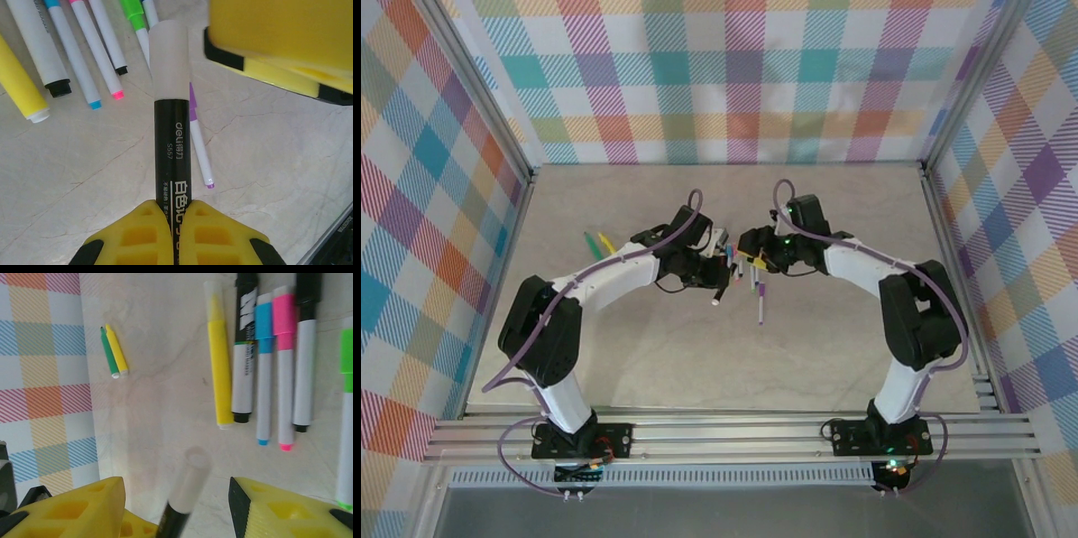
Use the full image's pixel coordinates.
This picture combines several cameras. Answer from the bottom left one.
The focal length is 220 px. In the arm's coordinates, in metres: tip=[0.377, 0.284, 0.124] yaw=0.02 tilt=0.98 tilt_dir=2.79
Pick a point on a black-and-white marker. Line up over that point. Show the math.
Black-and-white marker: pixel (242, 356)
Going straight down, the gripper lands at: (198, 479)
Offset right in the picture ~ -0.042 m (measured in the arm's xy plane; from this camera angle, the point appears right of the landing spot)
Offset up in the picture ~ 0.062 m
Picture right, in the arm's axes = (cos(yaw), sin(yaw)) = (cos(0.02), sin(0.02)) = (1.000, 0.020)
Picture up, in the arm's axes = (-sin(yaw), cos(yaw)) = (-0.020, 1.000)
Move = offset right * picture right + offset up * picture up = -0.042 * (1.000, 0.020) + 0.062 * (-0.020, 1.000) = (-0.043, 0.061) m
Target = tip + move = (0.377, 0.284) + (-0.043, 0.061) = (0.334, 0.345) m
Distance to move = sqrt((-0.043)**2 + 0.061**2) = 0.075 m
Lined up before moving (within 0.02 m)? 0.075 >= 0.02, so no
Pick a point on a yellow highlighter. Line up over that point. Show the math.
Yellow highlighter: pixel (218, 366)
Going straight down, the gripper lands at: (198, 479)
Offset right in the picture ~ -0.070 m (measured in the arm's xy plane; from this camera angle, the point appears right of the landing spot)
Offset up in the picture ~ 0.053 m
Picture right, in the arm's axes = (cos(yaw), sin(yaw)) = (cos(0.02), sin(0.02)) = (1.000, 0.020)
Picture up, in the arm's axes = (-sin(yaw), cos(yaw)) = (-0.020, 1.000)
Move = offset right * picture right + offset up * picture up = -0.070 * (1.000, 0.020) + 0.053 * (-0.020, 1.000) = (-0.071, 0.052) m
Target = tip + move = (0.377, 0.284) + (-0.071, 0.052) = (0.306, 0.336) m
Distance to move = sqrt((-0.071)**2 + 0.052**2) = 0.088 m
Lined up before moving (within 0.02 m)? 0.088 >= 0.02, so no
